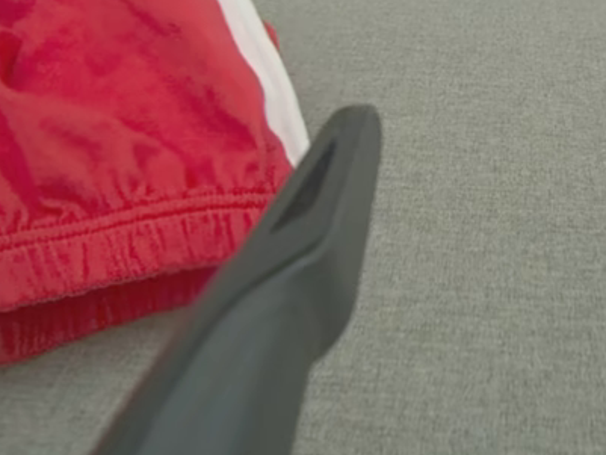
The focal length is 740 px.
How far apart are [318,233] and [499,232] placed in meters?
0.162

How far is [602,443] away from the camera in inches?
7.17

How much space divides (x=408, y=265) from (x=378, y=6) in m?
0.187

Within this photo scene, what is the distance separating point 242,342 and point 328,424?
0.131m

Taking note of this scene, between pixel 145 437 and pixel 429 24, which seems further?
pixel 429 24

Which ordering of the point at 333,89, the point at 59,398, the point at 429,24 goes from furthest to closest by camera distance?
the point at 429,24
the point at 333,89
the point at 59,398

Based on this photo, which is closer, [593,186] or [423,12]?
[593,186]

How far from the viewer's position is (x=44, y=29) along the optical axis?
252 mm

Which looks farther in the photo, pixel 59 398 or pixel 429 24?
pixel 429 24

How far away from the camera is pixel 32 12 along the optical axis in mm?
257

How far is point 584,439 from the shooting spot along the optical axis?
184 millimetres

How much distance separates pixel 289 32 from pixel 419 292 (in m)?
0.175

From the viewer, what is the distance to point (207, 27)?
0.231 metres

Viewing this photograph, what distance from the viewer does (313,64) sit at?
329mm

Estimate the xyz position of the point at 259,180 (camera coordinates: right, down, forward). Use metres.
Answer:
(-0.011, -0.012, 0.207)

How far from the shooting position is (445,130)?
0.280 m

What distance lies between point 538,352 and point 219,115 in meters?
0.109

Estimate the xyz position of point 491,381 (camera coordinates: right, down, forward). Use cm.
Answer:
(4.9, 4.1, 20.0)

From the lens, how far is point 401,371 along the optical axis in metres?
0.208

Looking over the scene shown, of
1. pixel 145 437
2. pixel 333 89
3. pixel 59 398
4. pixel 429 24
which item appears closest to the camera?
pixel 145 437

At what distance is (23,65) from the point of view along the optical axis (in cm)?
24.7

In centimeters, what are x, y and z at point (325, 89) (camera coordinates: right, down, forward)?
(0.8, -5.5, 31.2)

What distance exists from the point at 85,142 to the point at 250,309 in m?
0.143
